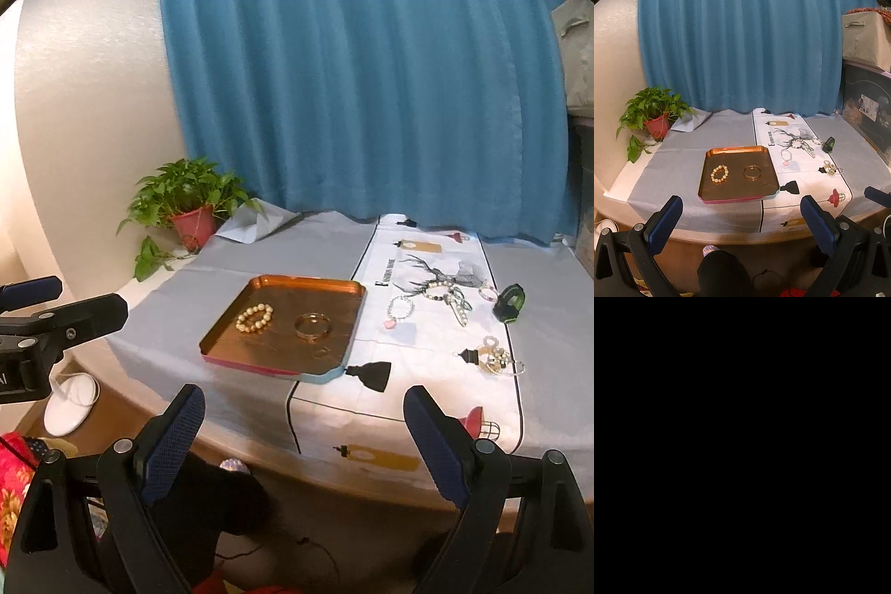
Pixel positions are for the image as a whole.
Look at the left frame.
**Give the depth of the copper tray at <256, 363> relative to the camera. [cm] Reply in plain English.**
Somewhere near 42.6 centimeters.

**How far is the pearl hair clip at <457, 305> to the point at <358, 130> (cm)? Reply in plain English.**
Around 53.8 centimeters.

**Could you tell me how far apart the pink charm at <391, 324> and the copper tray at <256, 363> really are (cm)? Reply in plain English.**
approx 22.8 centimeters

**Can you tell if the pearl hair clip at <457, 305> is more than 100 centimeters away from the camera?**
No

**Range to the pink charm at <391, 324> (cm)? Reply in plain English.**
Around 45.0 centimeters.

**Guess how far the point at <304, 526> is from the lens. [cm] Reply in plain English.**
Close to 57.5 centimeters.

